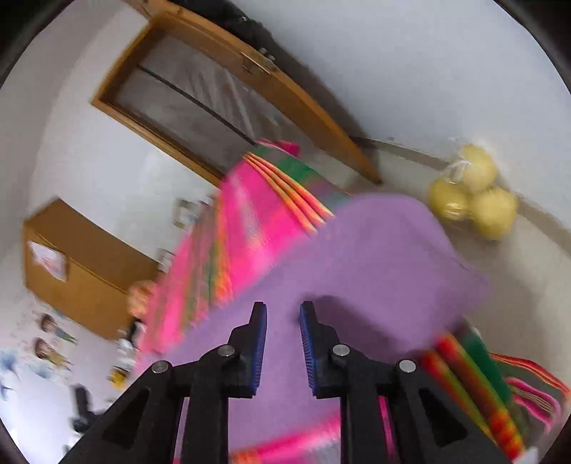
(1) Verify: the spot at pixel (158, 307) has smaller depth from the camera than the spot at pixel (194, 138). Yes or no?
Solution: yes
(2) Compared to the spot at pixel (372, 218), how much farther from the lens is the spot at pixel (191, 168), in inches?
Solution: 55.6 inches
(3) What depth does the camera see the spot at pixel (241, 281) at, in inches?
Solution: 10.2 inches
